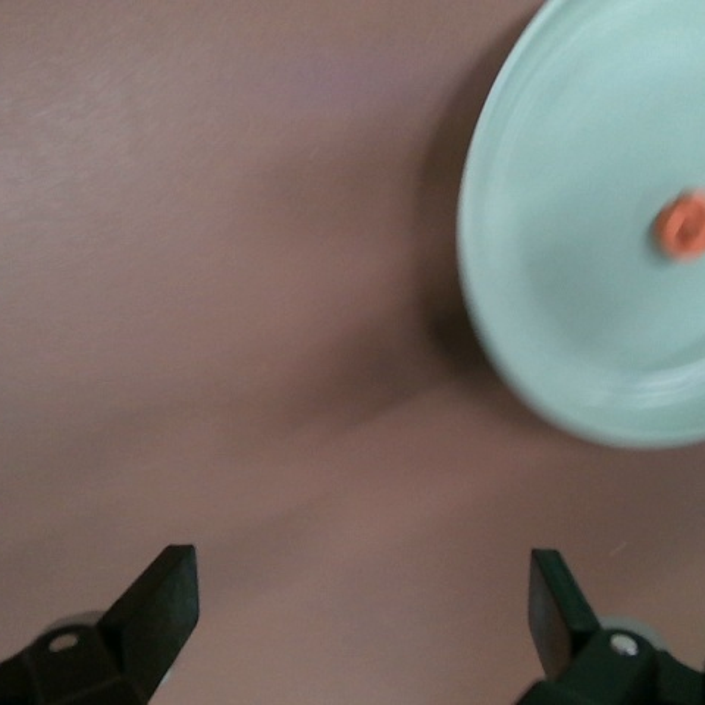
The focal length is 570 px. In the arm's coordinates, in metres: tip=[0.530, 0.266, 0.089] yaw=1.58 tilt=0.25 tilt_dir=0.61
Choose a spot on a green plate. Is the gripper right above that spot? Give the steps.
Green plate: at (626, 103)
Where the gripper would land: (348, 422)
Gap right in the image: about 0.112 m
Gap up in the image: about 0.132 m
Image right, in the arm's axes = (cos(yaw), sin(yaw)) = (cos(1.58), sin(1.58)) = (-0.009, 1.000)
Image up, in the arm's axes = (-sin(yaw), cos(yaw)) = (-1.000, -0.009)
Move = gap right * image right + gap up * image up = 0.112 * (-0.009, 1.000) + 0.132 * (-1.000, -0.009) = (-0.133, 0.111) m
New position = tip + move = (0.530, 0.266) + (-0.133, 0.111) = (0.397, 0.377) m
Length of the move = sqrt((-0.133)^2 + 0.111^2) = 0.173 m
Lined up (within 0.02 m)? 0.173 >= 0.02, so no
